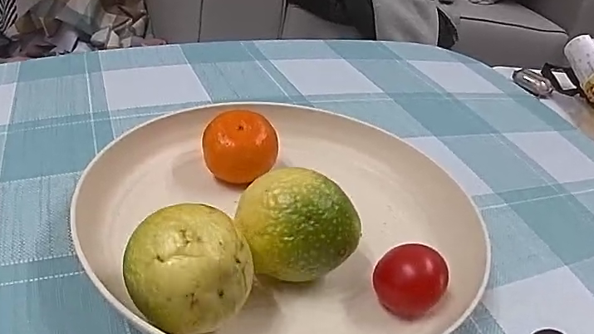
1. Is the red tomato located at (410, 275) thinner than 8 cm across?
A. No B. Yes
B
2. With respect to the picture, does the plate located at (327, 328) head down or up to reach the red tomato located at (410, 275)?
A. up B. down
A
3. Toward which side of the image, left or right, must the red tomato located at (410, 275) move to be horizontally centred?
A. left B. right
A
